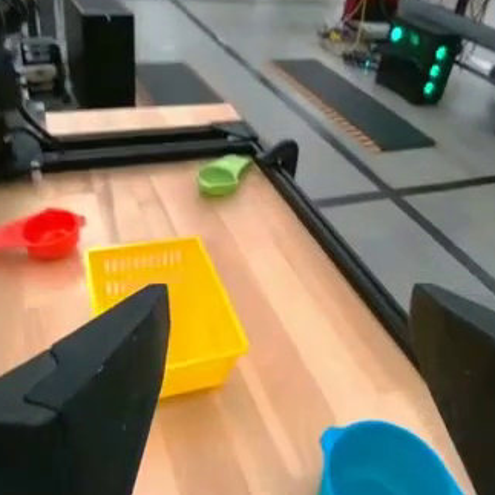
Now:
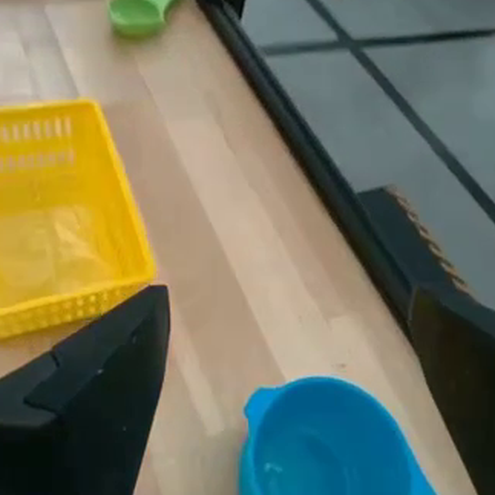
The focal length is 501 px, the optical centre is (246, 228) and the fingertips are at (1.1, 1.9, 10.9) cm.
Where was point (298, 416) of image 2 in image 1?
[360, 457]
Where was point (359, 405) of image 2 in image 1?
[406, 443]
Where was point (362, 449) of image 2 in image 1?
[413, 483]
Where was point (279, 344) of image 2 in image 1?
[341, 409]
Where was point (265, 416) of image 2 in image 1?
[334, 448]
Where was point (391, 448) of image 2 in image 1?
[434, 476]
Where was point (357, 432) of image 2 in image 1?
[408, 468]
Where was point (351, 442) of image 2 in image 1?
[404, 479]
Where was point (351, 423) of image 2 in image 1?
[402, 463]
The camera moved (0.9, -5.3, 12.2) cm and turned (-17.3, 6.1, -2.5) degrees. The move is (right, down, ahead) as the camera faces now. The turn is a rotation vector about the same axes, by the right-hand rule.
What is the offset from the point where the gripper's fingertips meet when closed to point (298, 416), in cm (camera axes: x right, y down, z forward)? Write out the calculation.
In image 1: (360, 457)
Lens distortion: small
With the camera's turn undone = (360, 457) rotated by (17.3, -6.1, 2.5) degrees = (292, 293)
Disparity in y = 293 - 416 = -123 px
Pixels from centre = 293 - 228 = 65 px
Depth = (focal length · move down - pixels from centre · move ahead) / disparity = (501 · (-5.3) - 65 · 12.2) / (-123) = (-2655.3 - 793) / (-123) = -3448.3 / (-123) = 28.0 cm
Right of the camera = (x - centre x) · depth / focal length = (298 - 246) · 28.0 / 501 = 2.9 cm
Down from the camera = (y - centre y) · depth / focal length = (416 - 228) · 28.0 / 501 = 10.5 cm
From the fingertips = (right, down, depth) - fingertips = (2.9, 10.5, 28.0) - (1.1, 1.9, 10.9) = (1.8, 8.6, 17.1) cm
If I closed now, would that point be between the fingertips? no
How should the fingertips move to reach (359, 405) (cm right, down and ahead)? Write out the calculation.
In image 1: (406, 443)
Lens distortion: small
With the camera's turn undone = (406, 443) rotated by (17.3, -6.1, 2.5) degrees = (333, 282)
Disparity in y = 282 - 405 = -123 px
Pixels from centre = 282 - 228 = 54 px
Depth = (focal length · move down - pixels from centre · move ahead) / disparity = (501 · (-5.3) - 54 · 12.2) / (-123) = (-2655.3 - 658.8) / (-123) = -3314.1 / (-123) = 26.9 cm
Right of the camera = (x - centre x) · depth / focal length = (359 - 246) · 26.9 / 501 = 6.1 cm
Down from the camera = (y - centre y) · depth / focal length = (405 - 228) · 26.9 / 501 = 9.5 cm
From the fingertips = (right, down, depth) - fingertips = (6.1, 9.5, 26.9) - (1.1, 1.9, 10.9) = (5.0, 7.6, 16.0) cm
If I closed now, would that point be between the fingertips? no
